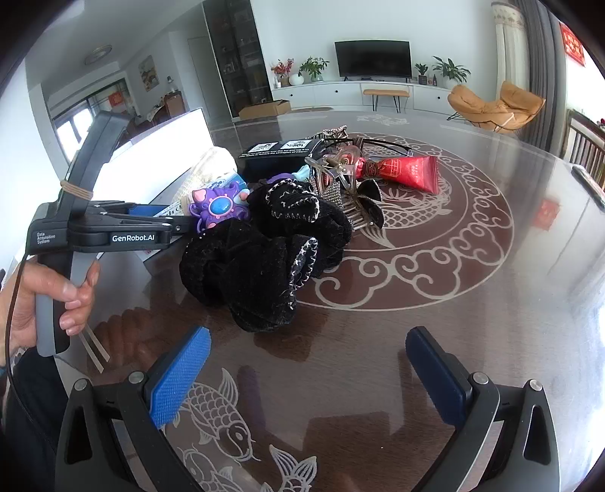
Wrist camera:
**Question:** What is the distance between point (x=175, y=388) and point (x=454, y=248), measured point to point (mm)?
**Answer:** 198 mm

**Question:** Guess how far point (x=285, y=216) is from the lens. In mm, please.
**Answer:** 153 mm

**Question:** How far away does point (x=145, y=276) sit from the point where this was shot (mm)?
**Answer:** 195 mm

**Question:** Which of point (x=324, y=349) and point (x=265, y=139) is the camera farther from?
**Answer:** Point (x=265, y=139)

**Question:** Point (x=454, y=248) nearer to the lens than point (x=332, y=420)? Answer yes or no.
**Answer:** No

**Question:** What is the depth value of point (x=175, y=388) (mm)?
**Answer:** 69 mm

